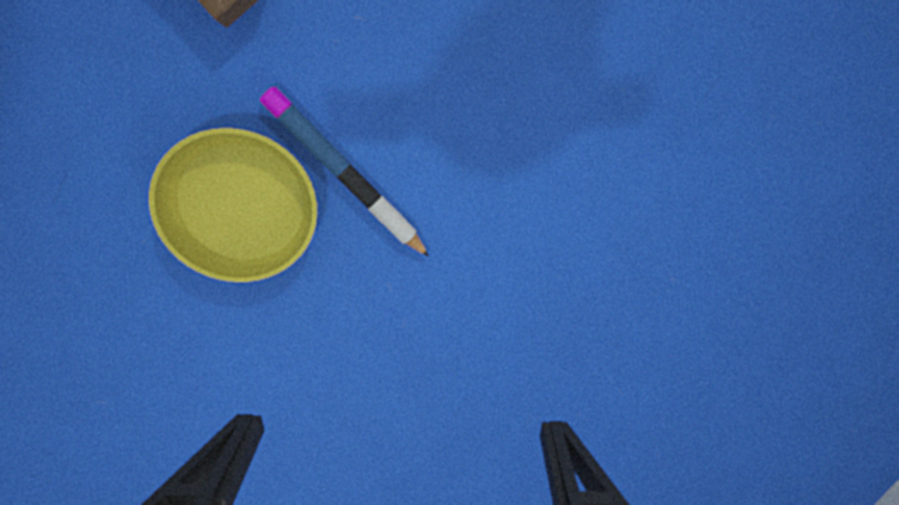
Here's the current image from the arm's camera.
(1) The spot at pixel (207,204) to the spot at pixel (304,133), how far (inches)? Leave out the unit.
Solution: 3
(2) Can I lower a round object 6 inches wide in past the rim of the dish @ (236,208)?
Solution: no
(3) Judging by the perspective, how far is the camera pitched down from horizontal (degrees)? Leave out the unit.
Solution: 70
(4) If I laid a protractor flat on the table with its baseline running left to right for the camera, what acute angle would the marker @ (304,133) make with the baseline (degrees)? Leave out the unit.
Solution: 48
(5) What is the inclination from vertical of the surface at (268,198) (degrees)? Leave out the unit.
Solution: 90
